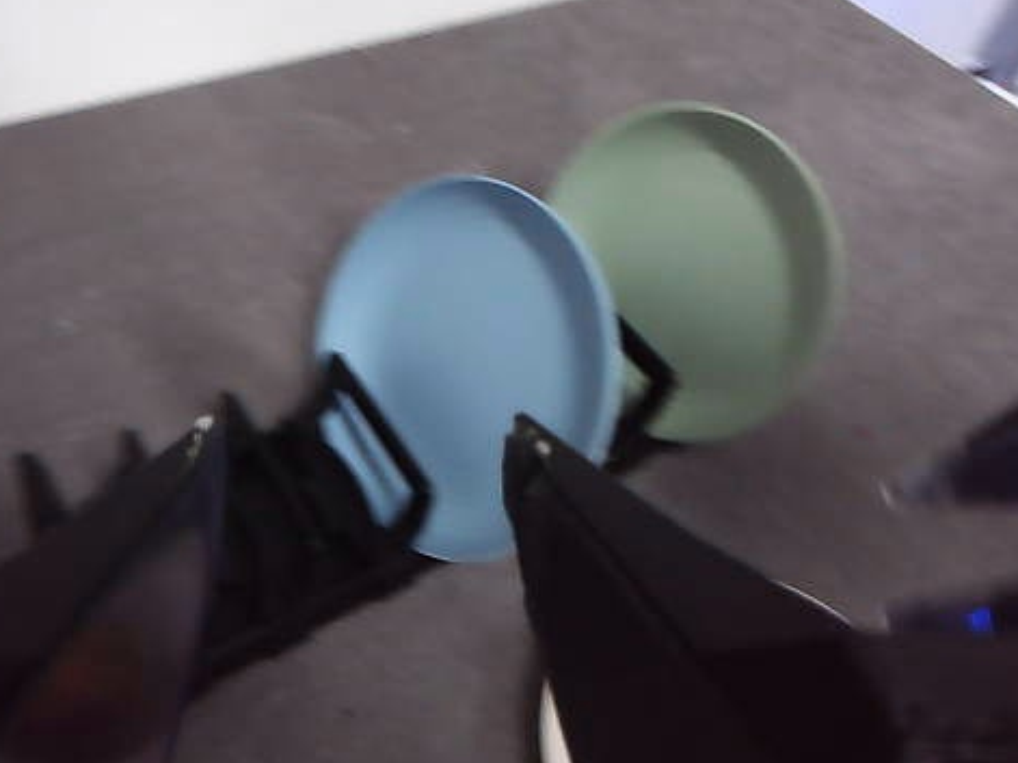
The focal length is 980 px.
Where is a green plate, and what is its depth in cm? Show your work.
Pixel: (712, 234)
Opposite edges: (648, 108), (777, 406)
Apparent span = sqrt((777 - 648)^2 + (406 - 108)^2) = 325 px
Physical span ≈ 18.7 cm
Distance = focal length * physical span / apparent span = 980 * 18.7 / 325 = 56.4 cm
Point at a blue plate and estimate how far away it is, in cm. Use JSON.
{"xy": [467, 305], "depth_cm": 53.6}
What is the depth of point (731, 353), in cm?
57.0
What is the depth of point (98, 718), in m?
0.086
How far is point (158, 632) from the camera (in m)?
0.100
